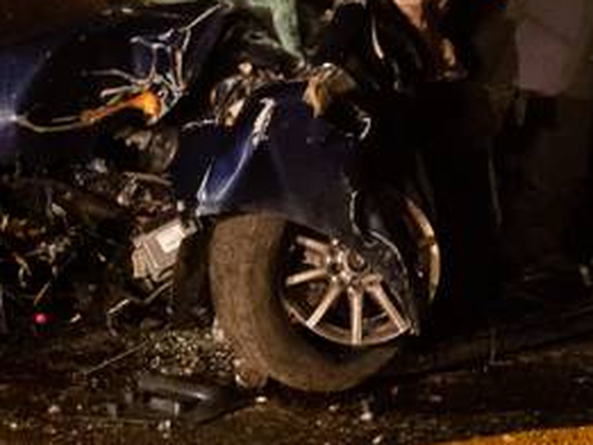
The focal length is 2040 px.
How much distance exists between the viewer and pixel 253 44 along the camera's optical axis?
5.68 m

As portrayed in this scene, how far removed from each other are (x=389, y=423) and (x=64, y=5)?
155 centimetres

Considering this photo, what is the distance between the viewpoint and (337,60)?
554 centimetres

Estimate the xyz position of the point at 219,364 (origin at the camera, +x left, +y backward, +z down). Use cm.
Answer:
(23, -607, 42)

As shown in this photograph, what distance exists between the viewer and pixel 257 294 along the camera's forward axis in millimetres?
5543

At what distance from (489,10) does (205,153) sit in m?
1.63

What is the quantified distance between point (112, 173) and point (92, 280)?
31 centimetres

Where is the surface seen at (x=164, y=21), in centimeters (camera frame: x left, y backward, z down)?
(37, -576, -57)

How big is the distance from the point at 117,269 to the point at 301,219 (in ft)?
2.13

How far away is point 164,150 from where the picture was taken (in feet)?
18.5

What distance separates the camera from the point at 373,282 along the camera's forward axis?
563 centimetres

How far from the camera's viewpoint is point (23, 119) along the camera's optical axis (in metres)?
5.51

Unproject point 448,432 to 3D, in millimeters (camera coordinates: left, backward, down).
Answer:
(-418, -5634, 576)

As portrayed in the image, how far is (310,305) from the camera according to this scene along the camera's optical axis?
224 inches

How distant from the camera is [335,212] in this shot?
5378 millimetres

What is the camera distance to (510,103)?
20.3 ft

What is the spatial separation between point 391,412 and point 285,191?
782 millimetres

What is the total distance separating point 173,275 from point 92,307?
30 cm
